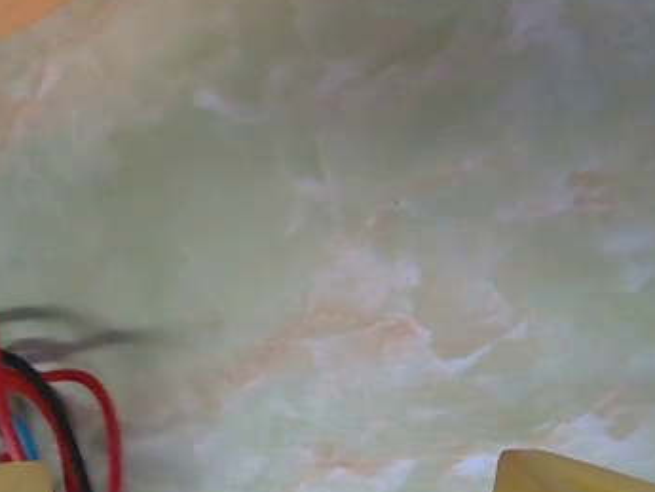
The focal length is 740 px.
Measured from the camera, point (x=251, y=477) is 7.5 inches away.
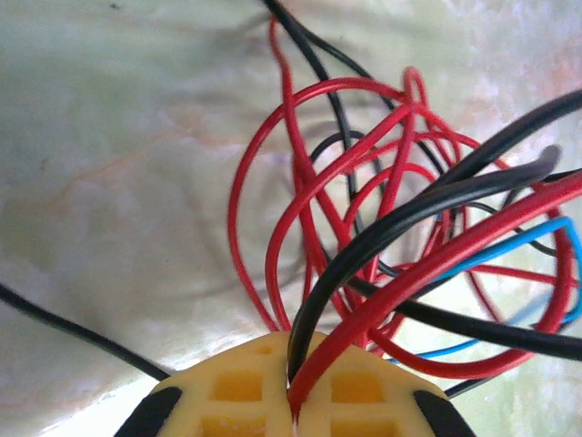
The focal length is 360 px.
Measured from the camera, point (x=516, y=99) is 9.3 inches away.
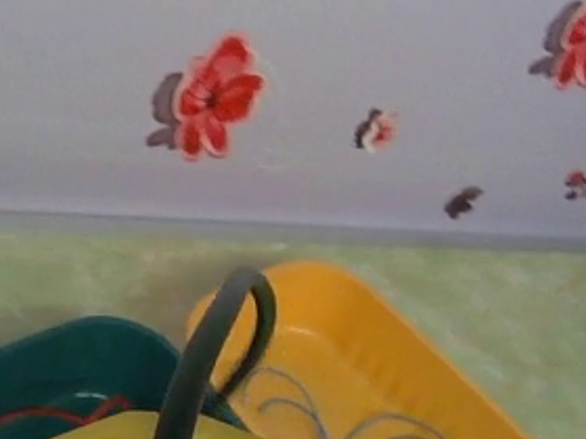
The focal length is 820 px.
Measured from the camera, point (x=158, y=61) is 24.0 inches away.
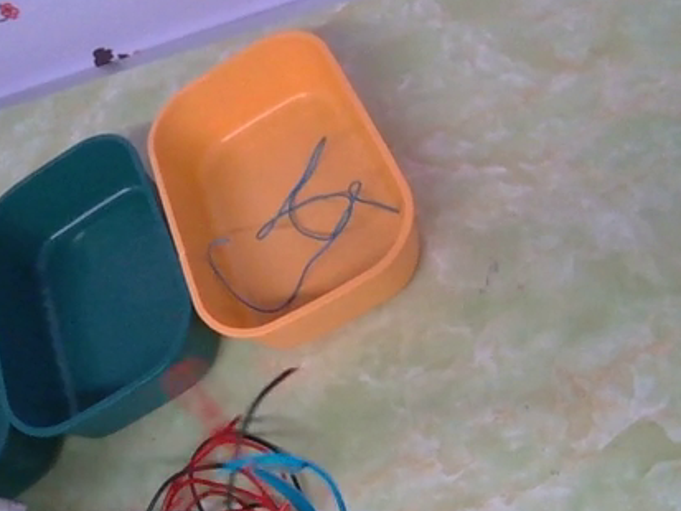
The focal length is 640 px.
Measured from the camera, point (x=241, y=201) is 21.3 inches away.
